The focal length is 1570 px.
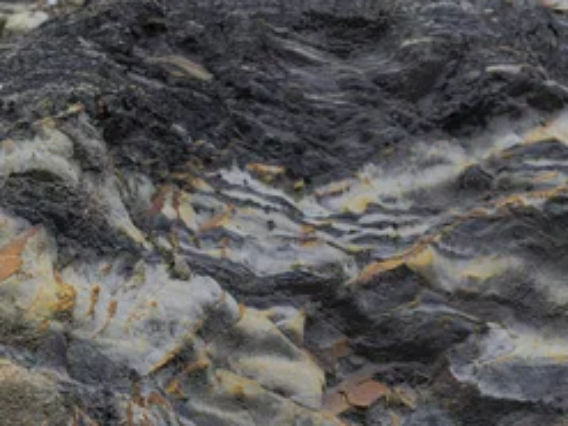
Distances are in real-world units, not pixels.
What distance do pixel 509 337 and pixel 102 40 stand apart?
1390mm

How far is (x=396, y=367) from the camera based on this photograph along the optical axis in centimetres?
403

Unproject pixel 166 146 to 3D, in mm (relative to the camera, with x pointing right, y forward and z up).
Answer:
(-316, 4217, 180)

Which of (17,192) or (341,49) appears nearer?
(17,192)

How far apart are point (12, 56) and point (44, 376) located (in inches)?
48.7

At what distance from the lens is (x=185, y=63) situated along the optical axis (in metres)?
4.45

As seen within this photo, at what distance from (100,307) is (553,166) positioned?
4.47 feet

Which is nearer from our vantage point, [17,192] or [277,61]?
[17,192]

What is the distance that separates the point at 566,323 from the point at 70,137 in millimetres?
1369

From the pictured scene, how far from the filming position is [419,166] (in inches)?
173

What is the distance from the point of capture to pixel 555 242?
4189mm

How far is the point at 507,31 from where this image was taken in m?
4.62

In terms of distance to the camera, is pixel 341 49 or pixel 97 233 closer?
pixel 97 233

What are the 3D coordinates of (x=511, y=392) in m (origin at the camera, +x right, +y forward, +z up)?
(0.58, 3.98, -0.45)

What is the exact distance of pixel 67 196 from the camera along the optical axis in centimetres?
383

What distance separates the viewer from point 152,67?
438cm

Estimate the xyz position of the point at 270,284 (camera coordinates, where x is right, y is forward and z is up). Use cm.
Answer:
(-4, 404, -18)

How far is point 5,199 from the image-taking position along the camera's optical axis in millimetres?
3766

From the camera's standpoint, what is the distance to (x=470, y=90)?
4447 mm

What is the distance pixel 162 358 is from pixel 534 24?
5.50ft

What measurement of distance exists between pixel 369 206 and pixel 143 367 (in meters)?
0.92
